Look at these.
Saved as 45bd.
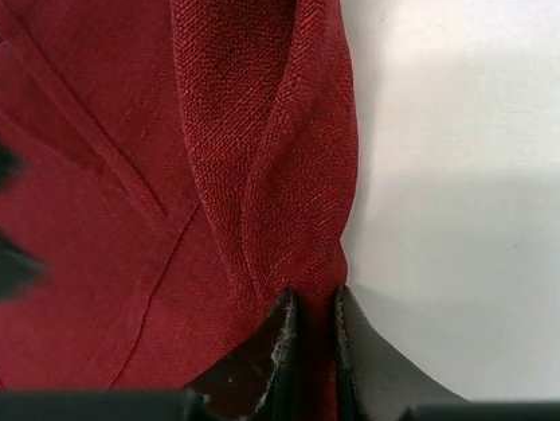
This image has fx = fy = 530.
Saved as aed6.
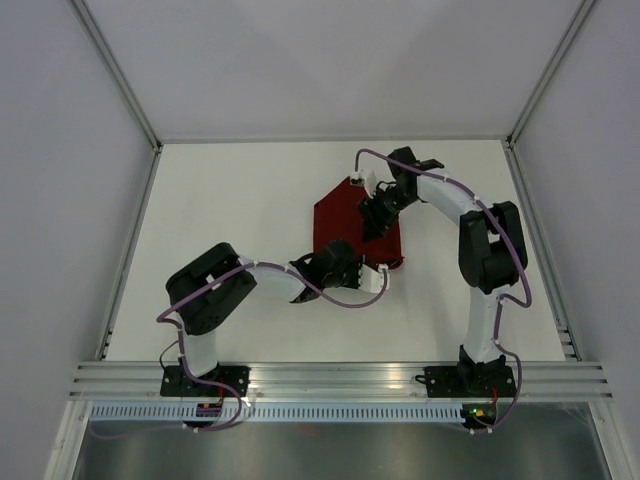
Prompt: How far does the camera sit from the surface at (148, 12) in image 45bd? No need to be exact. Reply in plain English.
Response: It's 191 mm away.

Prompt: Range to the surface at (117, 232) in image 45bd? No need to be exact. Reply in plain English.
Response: Its depth is about 221 mm.

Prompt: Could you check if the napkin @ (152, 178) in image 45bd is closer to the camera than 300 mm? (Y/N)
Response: Y

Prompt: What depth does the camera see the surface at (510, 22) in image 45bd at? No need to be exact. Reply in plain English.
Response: Close to 122 mm.

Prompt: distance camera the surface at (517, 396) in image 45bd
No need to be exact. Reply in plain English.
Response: Roughly 126 mm.

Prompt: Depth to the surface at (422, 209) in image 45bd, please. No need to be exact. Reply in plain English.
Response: 139 mm from the camera.

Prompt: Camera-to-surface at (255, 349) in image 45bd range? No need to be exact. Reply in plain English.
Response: 104 mm or so.

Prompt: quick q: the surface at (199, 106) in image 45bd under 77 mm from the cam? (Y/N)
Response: N

